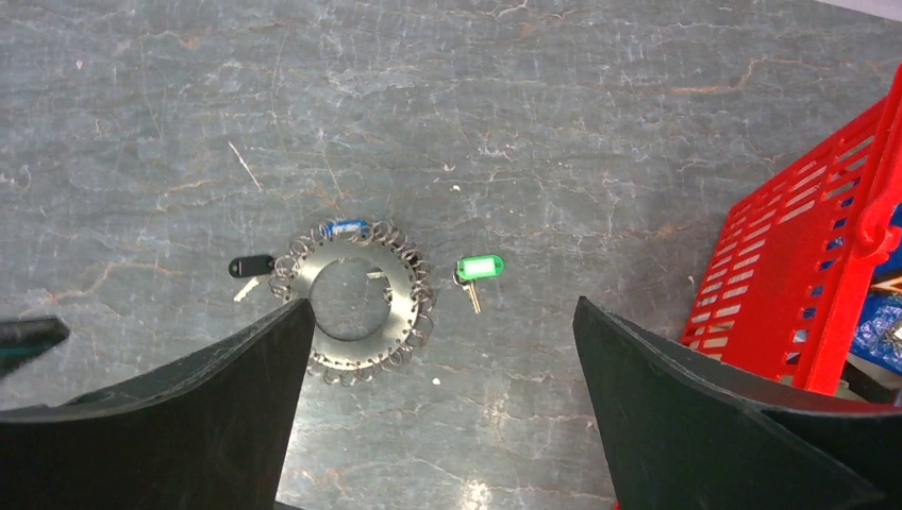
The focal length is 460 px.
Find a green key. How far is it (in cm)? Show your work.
Pixel: (483, 266)
Edges: (456, 270), (503, 264)
Apparent size = sqrt((503 - 456)**2 + (270 - 264)**2) = 47 px
Real size ~ 5.0 cm
Depth = focal length * real size / apparent size = 460 * 5.0 / 47 = 48.9 cm
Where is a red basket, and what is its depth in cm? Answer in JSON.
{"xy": [809, 236], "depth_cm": 31.8}
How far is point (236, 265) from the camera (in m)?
0.474
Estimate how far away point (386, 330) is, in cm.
46.0
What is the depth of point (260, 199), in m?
0.490
